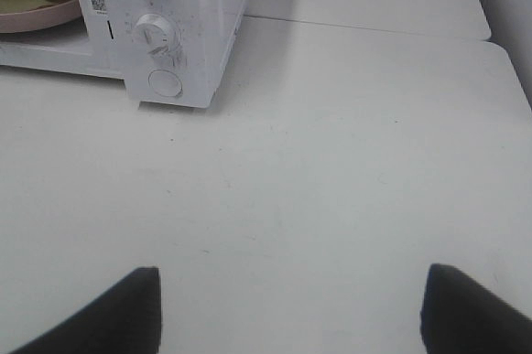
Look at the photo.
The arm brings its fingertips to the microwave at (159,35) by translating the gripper 12.0 cm left, 4.5 cm up and 36.2 cm forward.
